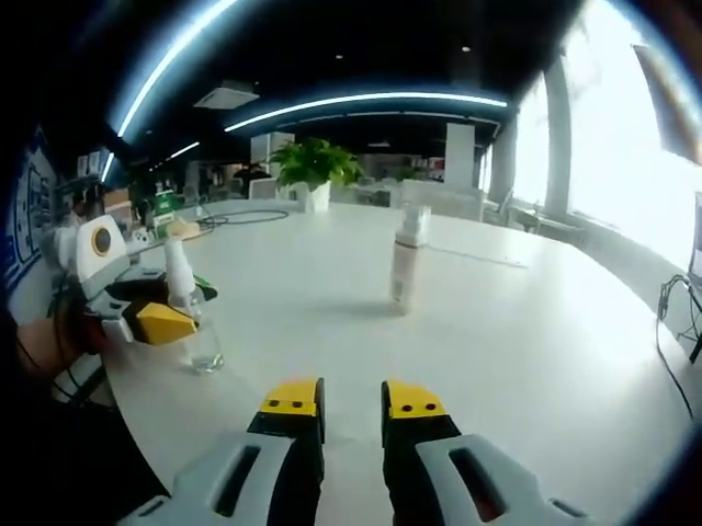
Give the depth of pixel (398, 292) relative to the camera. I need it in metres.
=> Pixel (398, 292) is at a depth of 0.25 meters.
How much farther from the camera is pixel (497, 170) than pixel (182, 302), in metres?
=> In this image, pixel (497, 170) is behind pixel (182, 302) by roughly 3.60 meters.
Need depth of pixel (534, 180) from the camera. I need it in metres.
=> In this image, the depth of pixel (534, 180) is roughly 2.10 meters.
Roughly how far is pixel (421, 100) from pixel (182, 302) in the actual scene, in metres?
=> distance from pixel (421, 100) to pixel (182, 302) is roughly 4.43 meters
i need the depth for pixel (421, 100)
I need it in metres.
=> Pixel (421, 100) lies at roughly 3.17 meters from the camera.
